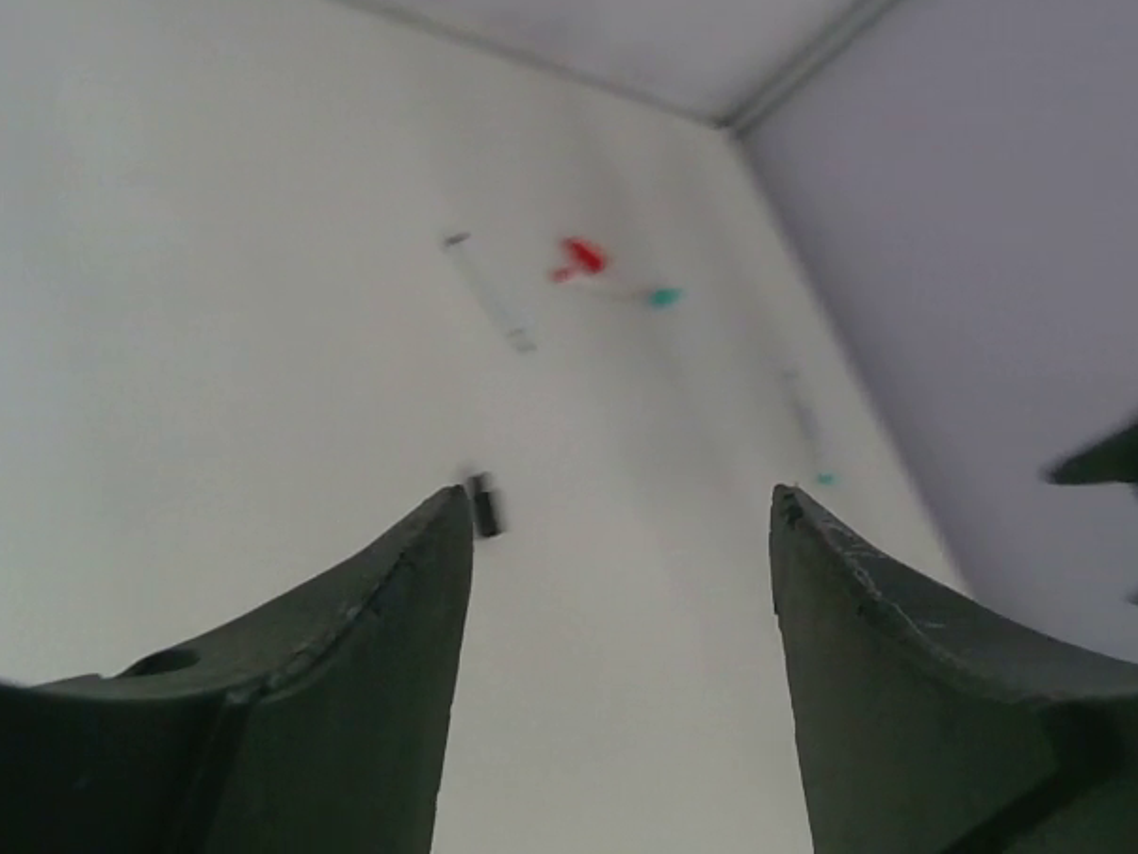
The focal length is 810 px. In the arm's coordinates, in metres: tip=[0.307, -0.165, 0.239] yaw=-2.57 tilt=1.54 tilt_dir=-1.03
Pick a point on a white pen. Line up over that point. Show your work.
White pen: pixel (488, 293)
Where the gripper would land: (201, 753)
Error right in the picture ≈ 0.089 m
Error up in the picture ≈ 0.294 m
Picture right, in the arm's axes = (cos(yaw), sin(yaw)) = (cos(-2.57), sin(-2.57)) = (-0.841, -0.541)
Picture up, in the arm's axes = (-sin(yaw), cos(yaw)) = (0.541, -0.841)
Move = error right · picture right + error up · picture up = 0.089 · (-0.841, -0.541) + 0.294 · (0.541, -0.841) = (0.084, -0.295) m
New position = tip + move = (0.307, -0.165) + (0.084, -0.295) = (0.391, -0.460) m
Length of the move = √(0.084² + (-0.295)²) = 0.307 m
Lined up already (within 0.02 m)? 0.307 ≥ 0.02, so no
